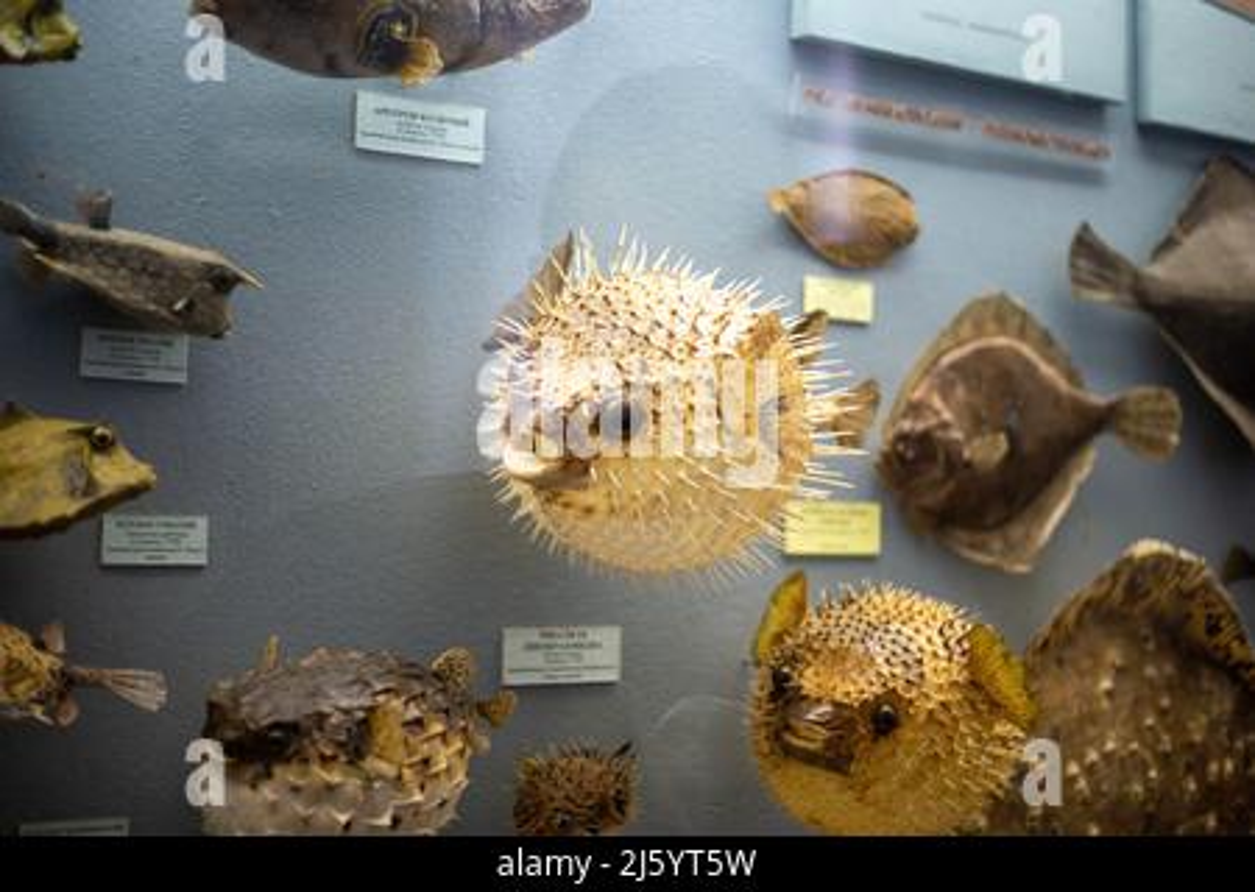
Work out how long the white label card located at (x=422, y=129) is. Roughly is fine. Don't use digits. Eight centimetres
